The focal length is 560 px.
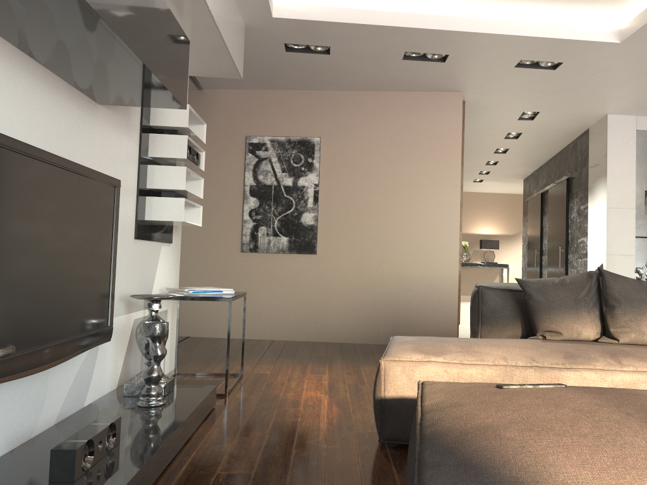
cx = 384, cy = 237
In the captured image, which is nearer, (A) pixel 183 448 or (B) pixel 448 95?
(A) pixel 183 448

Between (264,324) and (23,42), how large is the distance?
3.99 metres

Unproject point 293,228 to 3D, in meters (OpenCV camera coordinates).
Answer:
(-0.90, -0.09, 5.49)

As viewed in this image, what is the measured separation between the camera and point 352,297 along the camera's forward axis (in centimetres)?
545

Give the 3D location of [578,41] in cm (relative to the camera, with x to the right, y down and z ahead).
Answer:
(146, -147, 418)

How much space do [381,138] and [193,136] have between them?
2.41 meters

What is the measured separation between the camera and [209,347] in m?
4.88

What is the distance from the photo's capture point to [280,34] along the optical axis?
13.9ft

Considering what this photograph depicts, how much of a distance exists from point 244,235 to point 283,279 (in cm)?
58

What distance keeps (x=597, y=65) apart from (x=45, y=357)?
14.6 feet

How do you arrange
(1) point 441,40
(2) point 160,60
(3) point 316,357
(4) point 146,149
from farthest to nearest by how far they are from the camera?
1. (3) point 316,357
2. (1) point 441,40
3. (4) point 146,149
4. (2) point 160,60

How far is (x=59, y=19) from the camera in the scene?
5.28 feet

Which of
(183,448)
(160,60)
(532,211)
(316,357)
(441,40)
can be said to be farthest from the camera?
(532,211)

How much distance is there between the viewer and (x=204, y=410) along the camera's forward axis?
2666 mm

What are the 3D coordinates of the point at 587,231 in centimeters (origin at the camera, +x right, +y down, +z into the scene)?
(243, -7, 667)

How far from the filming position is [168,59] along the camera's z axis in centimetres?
223

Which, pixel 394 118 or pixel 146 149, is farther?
pixel 394 118

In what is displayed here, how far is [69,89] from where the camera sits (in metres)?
2.21

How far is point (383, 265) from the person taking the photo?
17.9 ft

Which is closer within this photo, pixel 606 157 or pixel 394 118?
pixel 394 118

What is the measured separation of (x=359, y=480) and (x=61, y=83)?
188 cm

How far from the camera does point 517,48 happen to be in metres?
4.36

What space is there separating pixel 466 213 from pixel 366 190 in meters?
7.51
